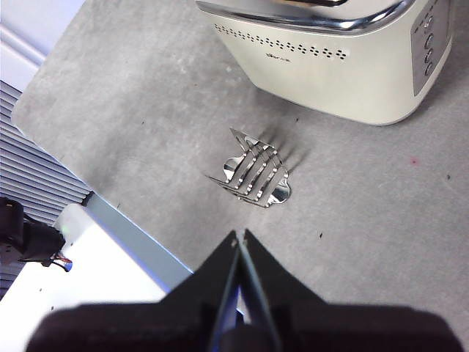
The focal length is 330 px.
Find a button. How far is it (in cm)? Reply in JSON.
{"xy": [429, 42], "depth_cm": 30.6}
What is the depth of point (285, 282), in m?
0.089
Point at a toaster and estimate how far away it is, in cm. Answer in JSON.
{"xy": [359, 60], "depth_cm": 29.2}
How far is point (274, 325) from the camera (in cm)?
7.1
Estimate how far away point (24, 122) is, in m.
0.819
